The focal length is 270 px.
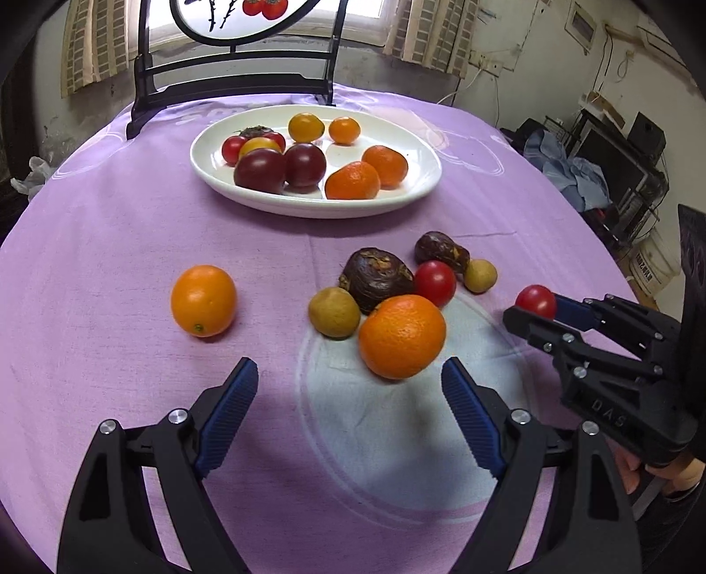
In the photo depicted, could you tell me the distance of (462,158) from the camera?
347 mm

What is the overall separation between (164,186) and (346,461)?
0.882 ft

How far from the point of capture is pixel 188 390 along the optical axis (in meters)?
0.116

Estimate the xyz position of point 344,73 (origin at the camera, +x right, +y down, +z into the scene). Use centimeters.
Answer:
(-1.8, -84.9, 81.3)

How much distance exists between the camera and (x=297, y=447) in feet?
0.367

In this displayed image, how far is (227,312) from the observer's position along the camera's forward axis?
4.96 inches

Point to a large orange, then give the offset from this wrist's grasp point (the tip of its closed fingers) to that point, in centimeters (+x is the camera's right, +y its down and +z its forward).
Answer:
[402, 337], offset (2.4, -1.4, -1.2)

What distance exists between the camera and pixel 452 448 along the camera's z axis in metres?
0.122

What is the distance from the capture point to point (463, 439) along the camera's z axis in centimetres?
12.5

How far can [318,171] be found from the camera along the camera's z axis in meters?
0.204

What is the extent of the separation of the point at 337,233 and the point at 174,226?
0.429 ft

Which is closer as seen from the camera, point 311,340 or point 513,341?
point 311,340

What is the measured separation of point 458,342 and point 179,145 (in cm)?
36.0

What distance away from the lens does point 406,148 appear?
0.958ft

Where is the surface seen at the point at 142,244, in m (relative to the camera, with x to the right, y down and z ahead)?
(-0.158, -0.036, 0.161)

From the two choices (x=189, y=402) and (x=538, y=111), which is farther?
(x=538, y=111)

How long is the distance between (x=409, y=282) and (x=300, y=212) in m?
0.084

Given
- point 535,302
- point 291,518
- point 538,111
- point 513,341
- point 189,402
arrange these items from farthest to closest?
point 538,111 → point 513,341 → point 535,302 → point 189,402 → point 291,518
